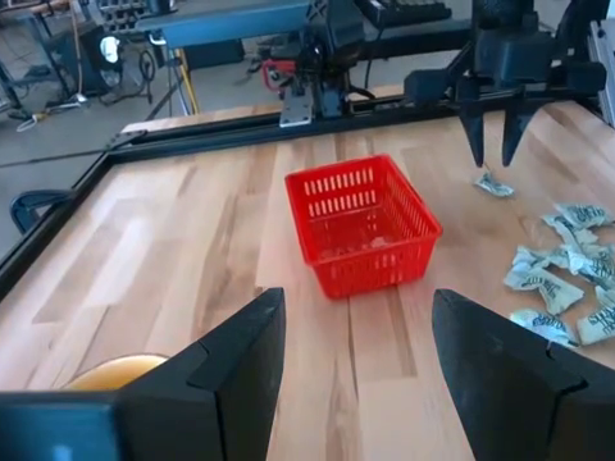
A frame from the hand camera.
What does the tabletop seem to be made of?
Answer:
It seems to be made of wood.
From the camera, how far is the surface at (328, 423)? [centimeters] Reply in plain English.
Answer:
Estimated at 27.3 centimetres.
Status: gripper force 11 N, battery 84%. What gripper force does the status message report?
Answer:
11 N
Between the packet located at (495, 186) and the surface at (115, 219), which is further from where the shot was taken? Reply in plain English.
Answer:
It would be the surface at (115, 219).
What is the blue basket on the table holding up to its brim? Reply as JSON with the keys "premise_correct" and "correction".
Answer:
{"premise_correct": false, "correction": "The basket is red, not blue, and it looks nearly empty."}
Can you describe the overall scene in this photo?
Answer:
A wooden tabletop holds a plastic basket, a group of small pale wrapped packets on the right, and part of a round yellowish object at the lower left. Dark gripper fingers reach in from the bottom edge, and another robot gripper hangs over the table near a lone packet at the upper right. Behind the table there are more pieces of equipment and cables on a grey floor.
